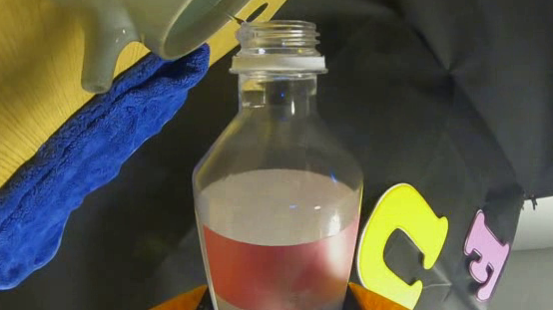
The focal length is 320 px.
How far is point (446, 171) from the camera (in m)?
0.77
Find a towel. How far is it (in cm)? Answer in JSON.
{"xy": [9, 243], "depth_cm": 19.1}
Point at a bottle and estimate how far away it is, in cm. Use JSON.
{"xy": [276, 173], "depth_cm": 8.9}
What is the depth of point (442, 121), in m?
0.76
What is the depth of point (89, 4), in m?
0.07
